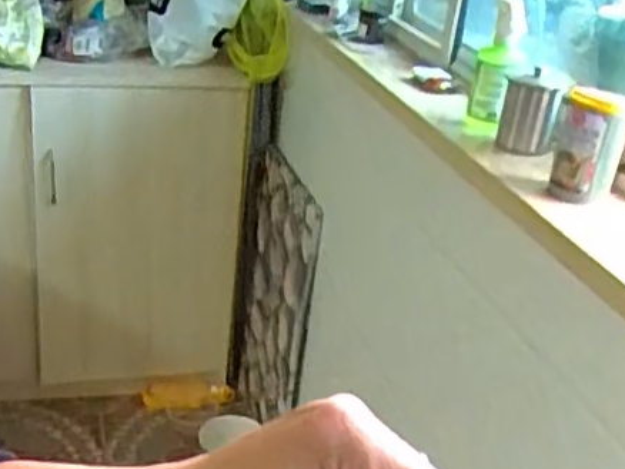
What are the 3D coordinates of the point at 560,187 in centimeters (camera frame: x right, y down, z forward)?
(28.8, -5.5, 102.8)

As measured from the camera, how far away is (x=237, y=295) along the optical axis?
2346 millimetres

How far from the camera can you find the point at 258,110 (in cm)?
227.5

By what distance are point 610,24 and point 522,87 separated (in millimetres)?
218

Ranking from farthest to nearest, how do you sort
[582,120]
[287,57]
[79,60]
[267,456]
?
[287,57]
[79,60]
[582,120]
[267,456]

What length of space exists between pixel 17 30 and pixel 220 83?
506 mm

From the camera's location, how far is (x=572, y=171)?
100.4 centimetres

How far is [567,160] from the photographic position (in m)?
1.009

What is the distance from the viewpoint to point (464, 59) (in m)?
1.619

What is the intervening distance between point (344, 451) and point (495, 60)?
103.3 centimetres

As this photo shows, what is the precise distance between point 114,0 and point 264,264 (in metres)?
0.769

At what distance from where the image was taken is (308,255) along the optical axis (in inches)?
77.34

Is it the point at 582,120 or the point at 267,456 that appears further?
the point at 582,120

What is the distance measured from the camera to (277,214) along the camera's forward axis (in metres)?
2.163

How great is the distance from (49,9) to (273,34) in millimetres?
632

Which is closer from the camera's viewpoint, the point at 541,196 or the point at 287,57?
the point at 541,196

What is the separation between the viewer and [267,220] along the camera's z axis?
2.196 meters

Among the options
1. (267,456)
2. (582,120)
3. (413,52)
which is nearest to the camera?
(267,456)

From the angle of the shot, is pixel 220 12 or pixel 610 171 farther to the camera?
pixel 220 12

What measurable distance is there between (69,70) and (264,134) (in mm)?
608

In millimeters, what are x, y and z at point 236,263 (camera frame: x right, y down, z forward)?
(-210, 78, 2318)

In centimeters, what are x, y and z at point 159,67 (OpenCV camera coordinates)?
(-37.6, -40.9, 206.5)

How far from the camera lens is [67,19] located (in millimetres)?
2084
